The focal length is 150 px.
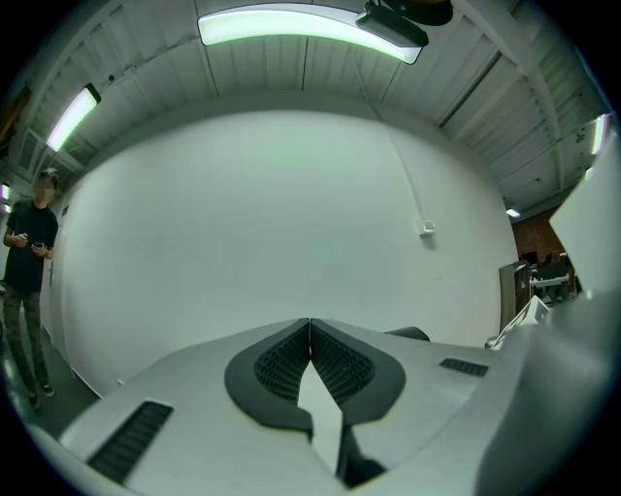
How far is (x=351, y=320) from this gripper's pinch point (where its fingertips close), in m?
0.472

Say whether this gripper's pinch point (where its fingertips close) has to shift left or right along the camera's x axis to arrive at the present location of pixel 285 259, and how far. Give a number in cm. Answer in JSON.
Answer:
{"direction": "left", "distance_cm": 9.9}

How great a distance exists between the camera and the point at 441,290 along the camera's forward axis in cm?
58.3

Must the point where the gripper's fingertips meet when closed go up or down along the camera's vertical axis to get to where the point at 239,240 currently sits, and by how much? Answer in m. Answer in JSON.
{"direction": "up", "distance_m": 0.079}

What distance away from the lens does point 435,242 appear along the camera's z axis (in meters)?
0.640

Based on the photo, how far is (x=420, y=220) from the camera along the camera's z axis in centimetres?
62.8

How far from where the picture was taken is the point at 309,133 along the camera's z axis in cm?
71.0

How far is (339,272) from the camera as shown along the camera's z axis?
1.772ft

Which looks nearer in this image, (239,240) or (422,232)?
(239,240)

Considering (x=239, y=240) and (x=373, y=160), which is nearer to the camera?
(x=239, y=240)

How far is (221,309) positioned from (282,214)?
426mm

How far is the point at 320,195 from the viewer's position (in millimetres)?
612

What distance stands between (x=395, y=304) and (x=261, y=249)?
1.905 ft

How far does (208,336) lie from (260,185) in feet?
2.101

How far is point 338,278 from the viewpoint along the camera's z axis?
53.4 cm

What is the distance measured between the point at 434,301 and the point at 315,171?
848mm

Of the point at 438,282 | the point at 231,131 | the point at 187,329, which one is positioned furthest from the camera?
the point at 231,131

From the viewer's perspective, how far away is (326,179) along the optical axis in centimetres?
63.6

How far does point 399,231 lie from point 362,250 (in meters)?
0.227

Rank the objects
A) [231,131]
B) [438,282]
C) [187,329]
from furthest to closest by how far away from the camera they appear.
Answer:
[231,131]
[438,282]
[187,329]

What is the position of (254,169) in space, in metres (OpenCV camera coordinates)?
(-0.261, -0.366, 0.609)

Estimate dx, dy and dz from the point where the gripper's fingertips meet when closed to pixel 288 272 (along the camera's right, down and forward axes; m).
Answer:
(-0.088, 0.038, 0.407)

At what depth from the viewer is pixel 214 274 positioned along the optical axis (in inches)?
18.93

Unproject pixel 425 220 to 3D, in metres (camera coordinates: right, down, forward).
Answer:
(0.570, -0.135, 0.615)

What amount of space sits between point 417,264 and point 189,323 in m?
0.991

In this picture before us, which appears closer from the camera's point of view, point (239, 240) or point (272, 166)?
point (239, 240)

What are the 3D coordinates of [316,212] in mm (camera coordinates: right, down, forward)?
(24, -143, 589)
